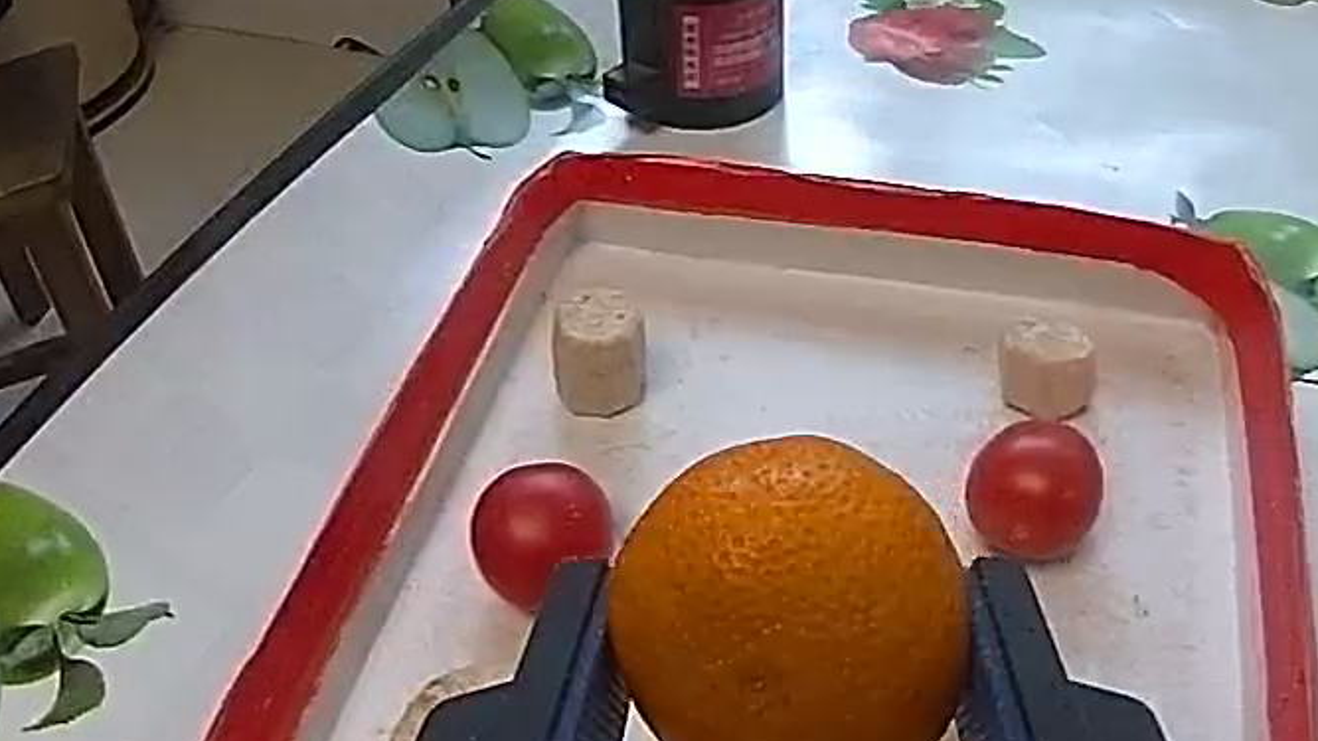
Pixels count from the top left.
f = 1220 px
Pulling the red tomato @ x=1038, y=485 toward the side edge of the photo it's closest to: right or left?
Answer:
right
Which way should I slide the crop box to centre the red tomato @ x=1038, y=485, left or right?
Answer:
right
